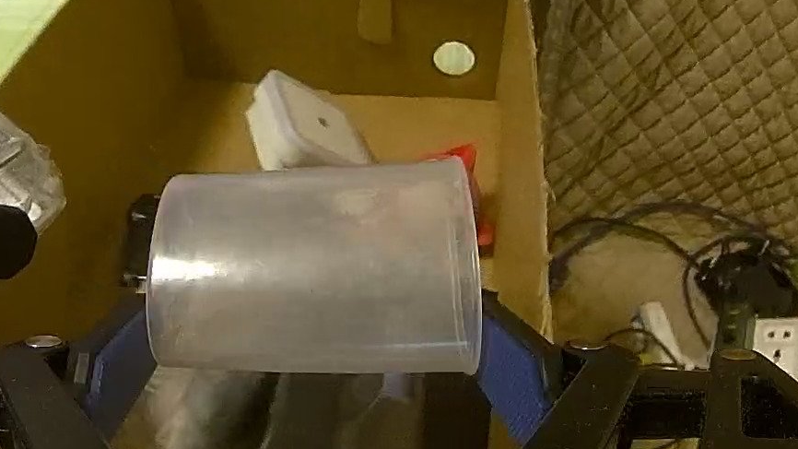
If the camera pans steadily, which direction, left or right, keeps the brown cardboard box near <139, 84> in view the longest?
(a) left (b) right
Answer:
(a) left
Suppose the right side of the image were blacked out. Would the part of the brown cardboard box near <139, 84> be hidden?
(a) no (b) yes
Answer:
(a) no
